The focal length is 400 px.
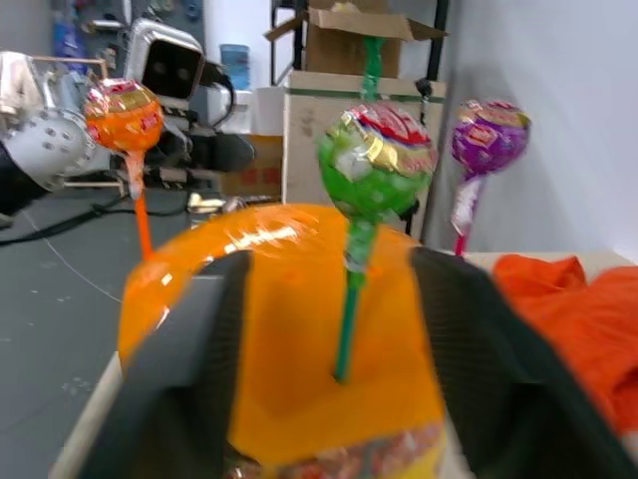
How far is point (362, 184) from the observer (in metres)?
0.102

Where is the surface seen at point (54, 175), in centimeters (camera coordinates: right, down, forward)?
(-22.5, -5.4, 33.8)

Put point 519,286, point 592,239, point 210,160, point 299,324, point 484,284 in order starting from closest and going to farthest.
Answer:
point 484,284
point 299,324
point 210,160
point 519,286
point 592,239

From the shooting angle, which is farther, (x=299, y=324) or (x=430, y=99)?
(x=430, y=99)

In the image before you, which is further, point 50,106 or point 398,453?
point 50,106

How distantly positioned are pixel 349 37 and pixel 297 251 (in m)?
0.983

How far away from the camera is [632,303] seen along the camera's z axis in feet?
1.338

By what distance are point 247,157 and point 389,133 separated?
0.793 ft

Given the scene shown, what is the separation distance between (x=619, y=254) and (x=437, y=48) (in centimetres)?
78.0

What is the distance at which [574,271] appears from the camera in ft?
2.040

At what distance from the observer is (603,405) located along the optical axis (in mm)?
338

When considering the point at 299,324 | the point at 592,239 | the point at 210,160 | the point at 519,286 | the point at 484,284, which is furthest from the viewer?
the point at 592,239

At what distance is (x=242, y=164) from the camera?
334 millimetres

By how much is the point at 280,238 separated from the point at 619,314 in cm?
40.7

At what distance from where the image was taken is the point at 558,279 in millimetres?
533

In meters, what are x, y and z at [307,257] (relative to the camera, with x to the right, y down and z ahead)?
(-0.002, 0.007, 0.145)

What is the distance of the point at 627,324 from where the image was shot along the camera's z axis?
1.251 ft

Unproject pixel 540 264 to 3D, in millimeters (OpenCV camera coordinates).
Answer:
(323, 39, 553)

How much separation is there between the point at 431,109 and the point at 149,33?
0.940 meters

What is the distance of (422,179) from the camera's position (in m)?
0.105

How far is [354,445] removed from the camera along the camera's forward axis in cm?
13.1

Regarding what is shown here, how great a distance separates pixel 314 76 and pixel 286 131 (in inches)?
5.97

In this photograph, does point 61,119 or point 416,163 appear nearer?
point 416,163
